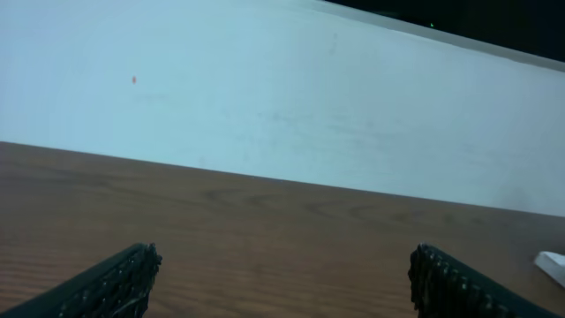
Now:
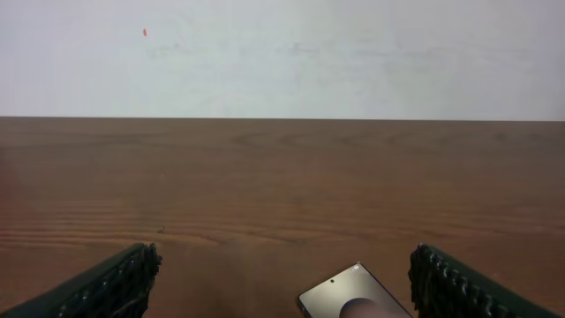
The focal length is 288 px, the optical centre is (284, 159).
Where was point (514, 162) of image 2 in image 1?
[457, 245]
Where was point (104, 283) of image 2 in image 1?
on the gripper
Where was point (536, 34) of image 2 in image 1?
[480, 133]
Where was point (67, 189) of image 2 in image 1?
[20, 233]
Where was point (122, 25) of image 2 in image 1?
[112, 70]
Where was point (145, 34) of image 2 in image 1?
[134, 81]
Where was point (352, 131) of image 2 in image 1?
[318, 197]
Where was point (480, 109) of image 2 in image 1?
[433, 188]
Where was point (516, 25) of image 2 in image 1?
[464, 123]
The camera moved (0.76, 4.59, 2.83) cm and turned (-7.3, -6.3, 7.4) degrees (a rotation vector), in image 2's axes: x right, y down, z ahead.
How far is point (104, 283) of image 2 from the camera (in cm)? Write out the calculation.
Same point in image 1: it moves with the camera, so can't triangulate
Estimated depth: about 7.4 cm
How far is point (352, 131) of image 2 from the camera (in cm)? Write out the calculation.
Same point in image 1: (318, 197)
Lens distortion: small
Without the rotation = (318, 197) rotated by (7.3, 6.3, -7.4) degrees = (353, 154)
Shift in y = 154 - 131 = 23 px
Pixels from centre = 154 - 159 = -5 px
Depth = (focal length * move down - pixels from centre * move ahead) / shift = (288 * 4.59 - (-5) * 2.83) / 23 = (1321.92 - (-14.15)) / 23 = 1336.07 / 23 = 58.1 cm
